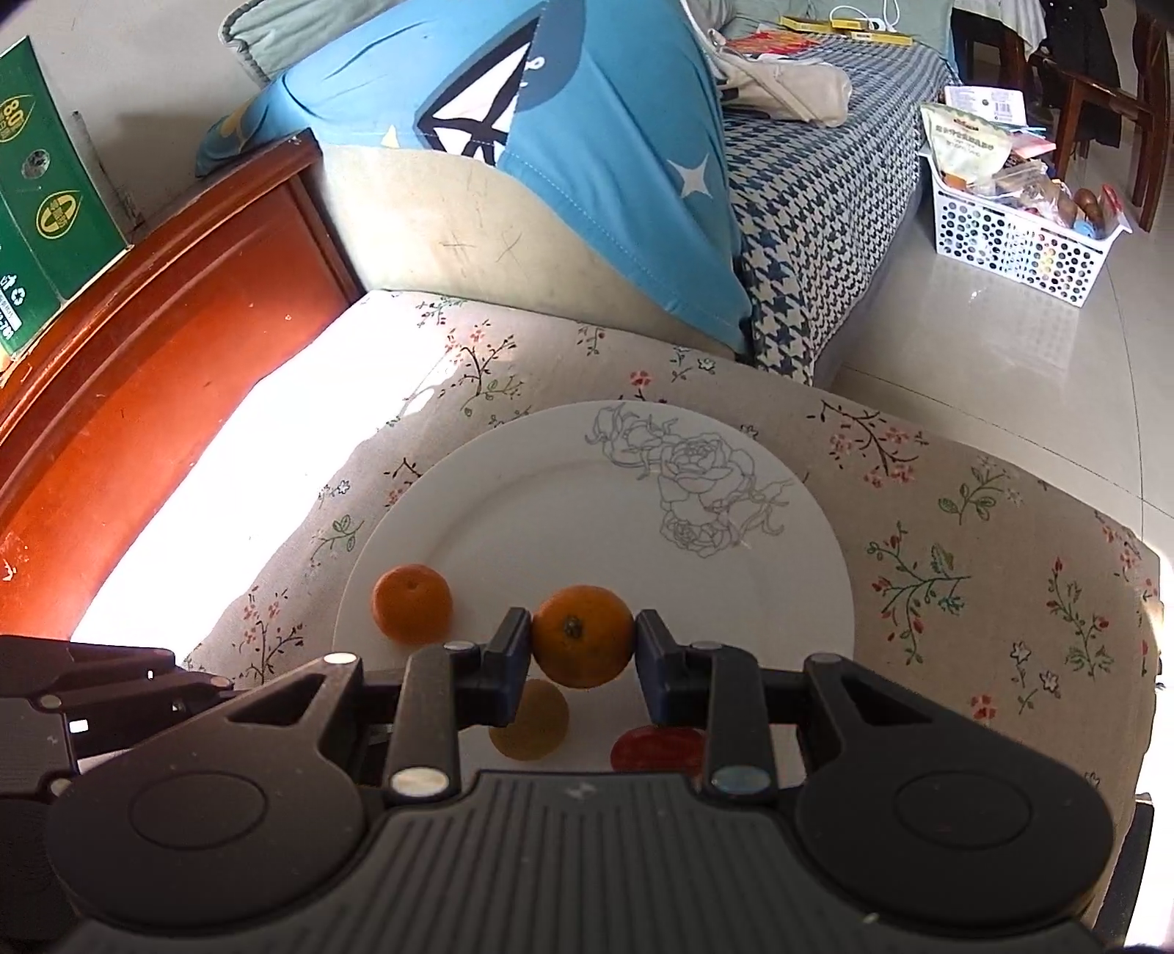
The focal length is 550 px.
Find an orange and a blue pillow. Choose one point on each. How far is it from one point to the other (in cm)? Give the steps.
Orange: at (584, 635), depth ≈ 13.1 cm
Blue pillow: at (573, 147), depth ≈ 21.6 cm
Gap in the image plane ≈ 19.4 cm
Depth gap = 21.6 - 13.1 = 8.5 cm
Straight-line distance = √(gap in the image plane² + depth gap²) = √(19.4² + 8.5²) = 21.2 cm
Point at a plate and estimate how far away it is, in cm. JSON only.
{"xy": [573, 507], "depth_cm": 23.5}
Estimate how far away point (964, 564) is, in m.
0.177
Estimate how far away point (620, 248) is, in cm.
24.8
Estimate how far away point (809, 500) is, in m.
0.197
